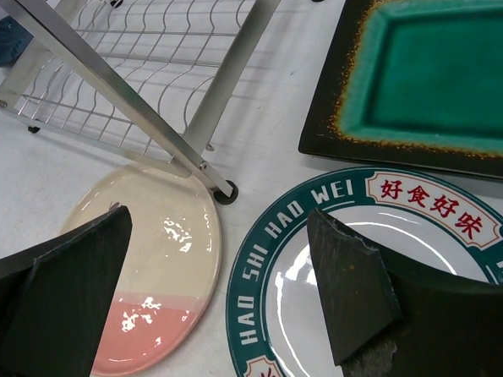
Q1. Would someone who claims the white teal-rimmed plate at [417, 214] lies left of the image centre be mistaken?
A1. yes

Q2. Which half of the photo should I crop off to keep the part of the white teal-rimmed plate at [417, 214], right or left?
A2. left

